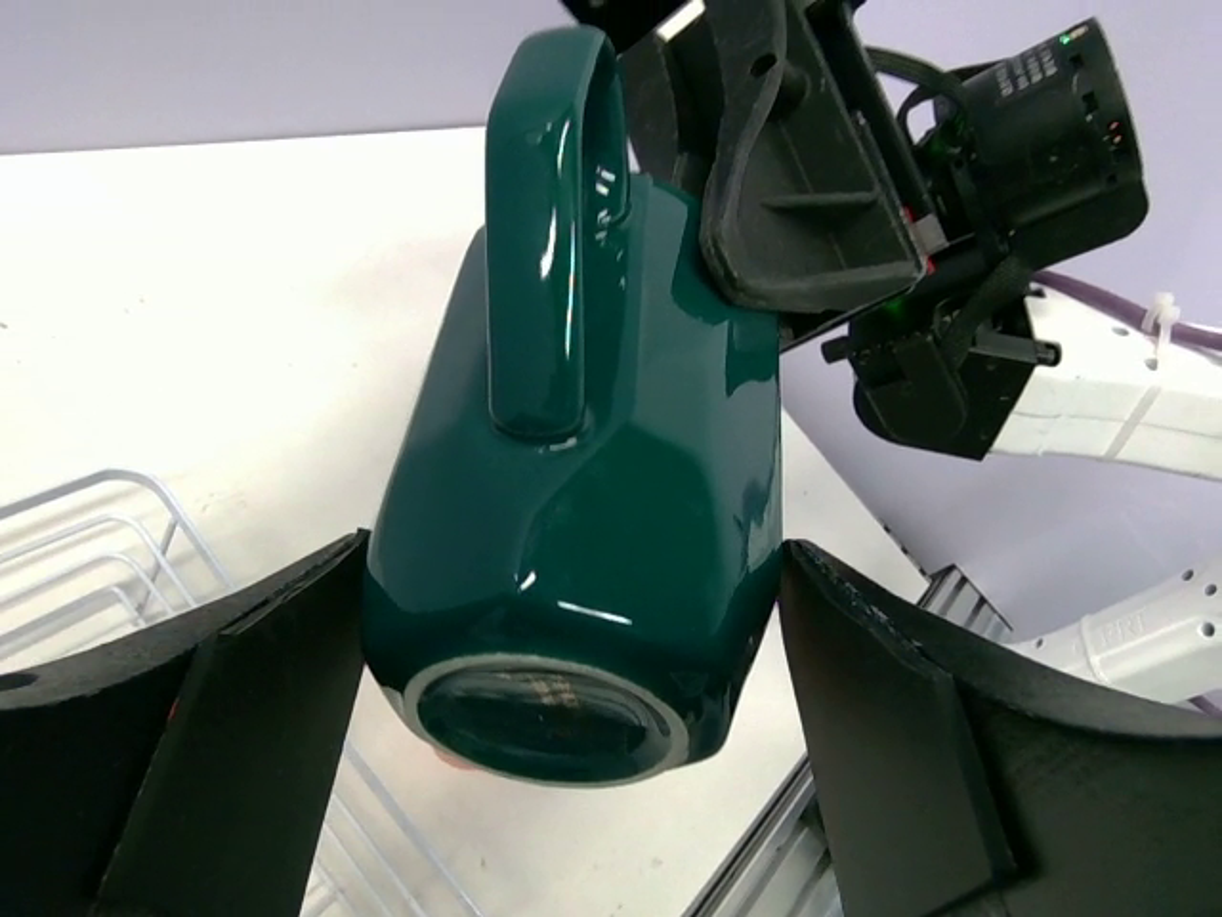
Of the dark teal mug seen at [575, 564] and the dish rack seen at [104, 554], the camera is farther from the dish rack.
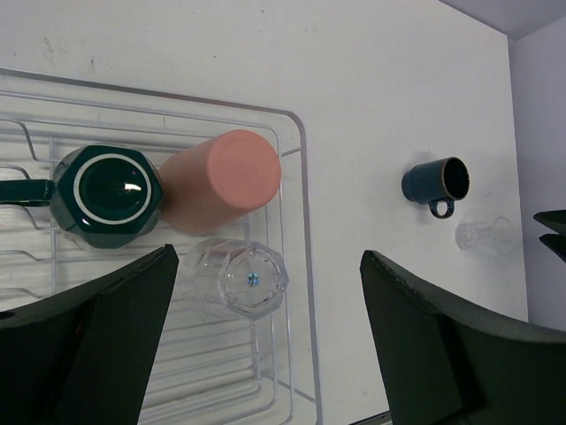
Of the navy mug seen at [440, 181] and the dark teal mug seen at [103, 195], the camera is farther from the navy mug.
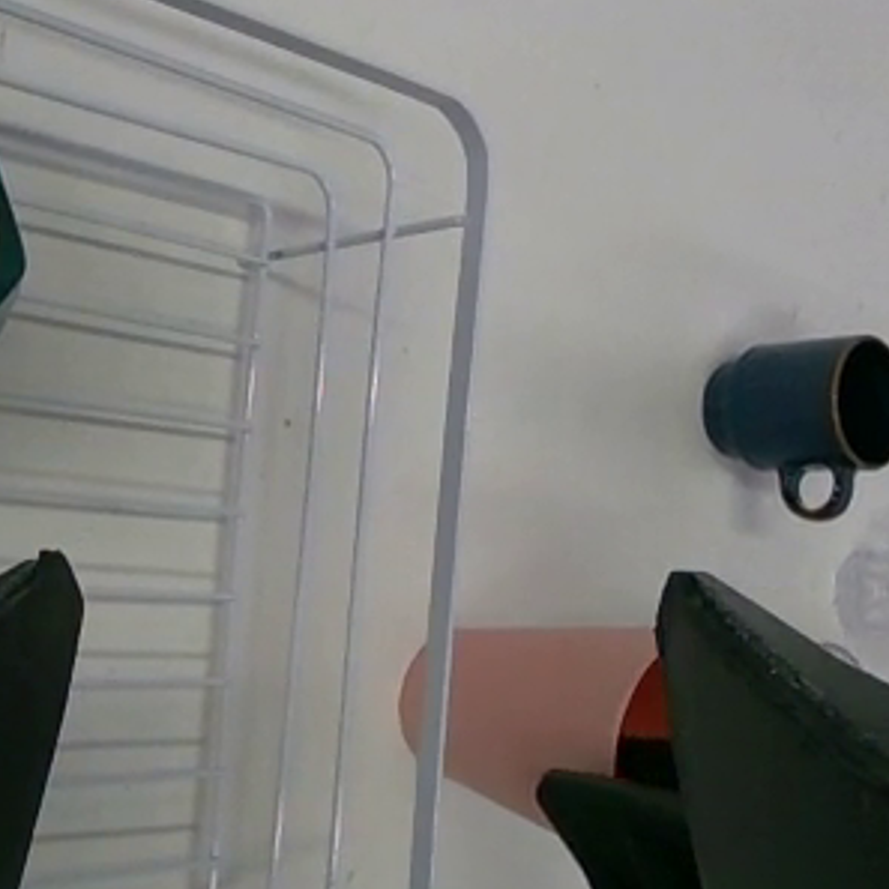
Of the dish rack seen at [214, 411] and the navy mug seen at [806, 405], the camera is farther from the navy mug.
